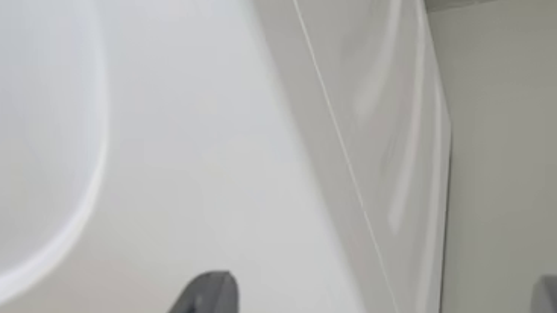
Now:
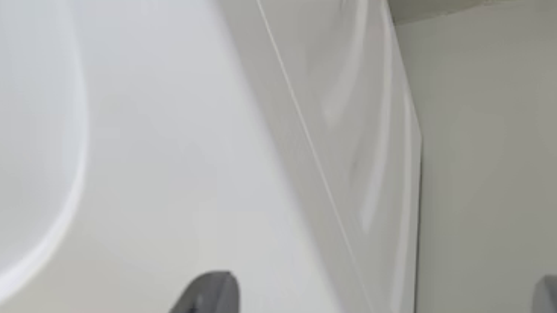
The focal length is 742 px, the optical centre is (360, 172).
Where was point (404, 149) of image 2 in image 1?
[433, 144]
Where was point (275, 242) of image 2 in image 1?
[301, 241]
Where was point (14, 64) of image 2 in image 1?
[33, 51]
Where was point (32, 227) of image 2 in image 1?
[50, 219]
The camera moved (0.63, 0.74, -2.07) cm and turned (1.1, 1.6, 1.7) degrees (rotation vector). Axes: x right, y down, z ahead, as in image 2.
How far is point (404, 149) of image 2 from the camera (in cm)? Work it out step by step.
Same point in image 1: (433, 144)
Lens distortion: small
Corrected for the turn = (433, 144) rotated by (-1.1, -1.6, -1.7) degrees = (411, 156)
Disparity in x = 411 - 404 = 7 px, too small to triangulate
Estimated depth ~ 69.0 cm
